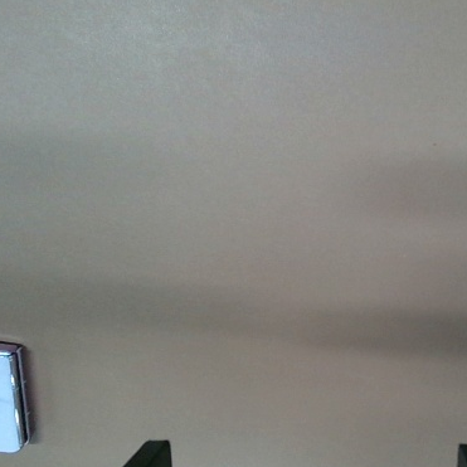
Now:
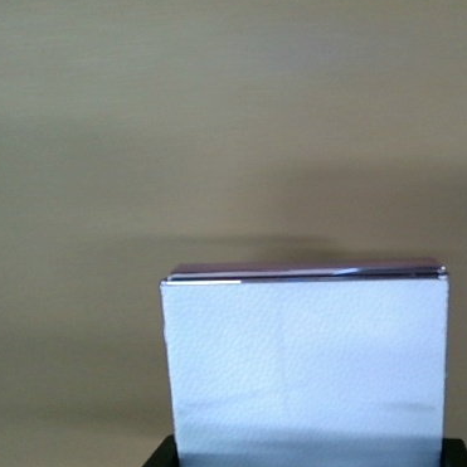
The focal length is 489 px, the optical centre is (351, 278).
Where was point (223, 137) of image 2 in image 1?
[376, 74]
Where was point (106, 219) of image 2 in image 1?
[297, 131]
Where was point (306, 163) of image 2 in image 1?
[430, 89]
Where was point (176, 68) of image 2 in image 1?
[348, 29]
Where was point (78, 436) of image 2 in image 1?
[269, 284]
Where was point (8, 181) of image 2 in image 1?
[237, 108]
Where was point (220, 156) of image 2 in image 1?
[374, 86]
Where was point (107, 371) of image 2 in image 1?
[291, 238]
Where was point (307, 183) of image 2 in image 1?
[430, 102]
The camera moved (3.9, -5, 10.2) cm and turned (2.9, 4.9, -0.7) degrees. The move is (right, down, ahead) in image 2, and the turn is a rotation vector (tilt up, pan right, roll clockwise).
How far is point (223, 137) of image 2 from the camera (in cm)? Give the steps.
In image 1: (376, 74)
Lens distortion: small
Corrected for the turn = (376, 74) rotated by (-2.9, -4.9, 0.7) degrees = (336, 103)
Parallax in x = 336 - 223 = 113 px
Pixels from centre = 336 - 351 = -15 px
Depth = (focal length * move right - pixels from centre * move ahead) / parallax = (489 * 3.9 - (-15) * 10.2) / 113 = (1907.1 - (-153)) / 113 = 2060.1 / 113 = 18.2 cm
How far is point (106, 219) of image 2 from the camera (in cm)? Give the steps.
In image 1: (297, 131)
Lens distortion: small
Corrected for the turn = (297, 131) rotated by (-2.9, -4.9, 0.7) degrees = (257, 155)
Parallax in x = 257 - 106 = 151 px
Pixels from centre = 257 - 351 = -94 px
Depth = (focal length * move right - pixels from centre * move ahead) / parallax = (489 * 3.9 - (-94) * 10.2) / 151 = (1907.1 - (-958.8)) / 151 = 2865.9 / 151 = 19.0 cm
